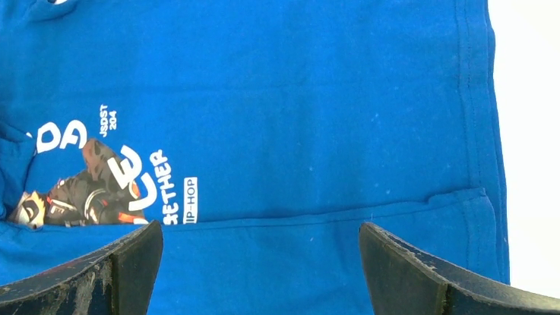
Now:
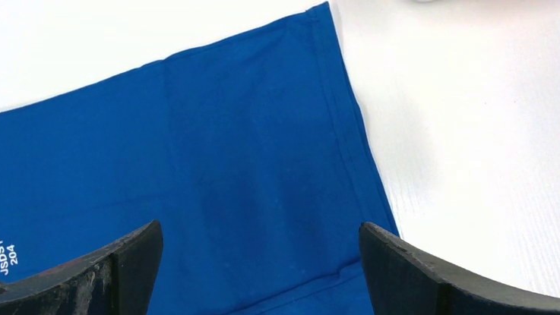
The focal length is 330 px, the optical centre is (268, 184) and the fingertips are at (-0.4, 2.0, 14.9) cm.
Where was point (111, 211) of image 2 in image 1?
[210, 96]
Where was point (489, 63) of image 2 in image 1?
out of view
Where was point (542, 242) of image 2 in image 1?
out of view
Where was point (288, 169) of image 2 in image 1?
[396, 86]
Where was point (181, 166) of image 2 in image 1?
[287, 65]
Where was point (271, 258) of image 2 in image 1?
[357, 171]
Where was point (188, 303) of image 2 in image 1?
[263, 197]
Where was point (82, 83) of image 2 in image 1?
out of view
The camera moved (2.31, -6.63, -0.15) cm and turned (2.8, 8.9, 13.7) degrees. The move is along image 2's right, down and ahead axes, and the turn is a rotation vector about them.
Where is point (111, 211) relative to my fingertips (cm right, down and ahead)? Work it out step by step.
Same point in image 1: (210, 96)
Lens distortion: small
Without the rotation = (210, 96) rotated by (-2.8, -8.9, -13.7) degrees = (138, 132)
Disparity in y = 132 - 211 = -79 px
Pixels from centre = 132 - 184 = -52 px
Depth = (focal length * move down - pixels from centre * move ahead) / disparity = (330 * (-6.63) - (-52) * (-0.15)) / (-79) = (-2187.9 - 7.8) / (-79) = -2195.7 / (-79) = 27.8 cm
Right of the camera ~ -13.4 cm
Down from the camera ~ 2.3 cm
Offset = (right, down, depth) - fingertips = (-13.4, 2.3, 27.8) - (-0.4, 2.0, 14.9) = (-13.0, 0.3, 12.9) cm
Is that point where the fingertips would close? no
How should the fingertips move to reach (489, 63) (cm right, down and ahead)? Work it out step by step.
Same point in image 1: out of view, so can't triangulate
Depth by eye ~ 25.6 cm
Right of the camera ~ 17.4 cm
Down from the camera ~ -9.6 cm
Offset = (right, down, depth) - fingertips = (17.4, -9.6, 25.6) - (-0.4, 2.0, 14.9) = (17.8, -11.6, 10.7) cm
Is that point where the fingertips would close? no
